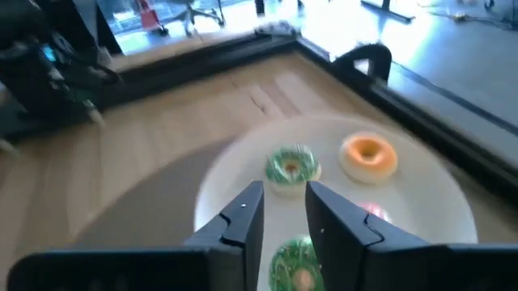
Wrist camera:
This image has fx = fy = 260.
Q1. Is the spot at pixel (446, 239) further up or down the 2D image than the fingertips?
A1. down

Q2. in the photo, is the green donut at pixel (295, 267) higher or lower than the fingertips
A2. lower

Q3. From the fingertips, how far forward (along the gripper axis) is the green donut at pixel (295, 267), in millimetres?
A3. 20 millimeters

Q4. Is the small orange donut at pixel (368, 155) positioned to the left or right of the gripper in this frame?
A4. right

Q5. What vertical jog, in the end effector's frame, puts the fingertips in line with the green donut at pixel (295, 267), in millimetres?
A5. 62 millimeters down

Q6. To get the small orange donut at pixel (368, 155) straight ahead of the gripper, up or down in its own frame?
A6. down

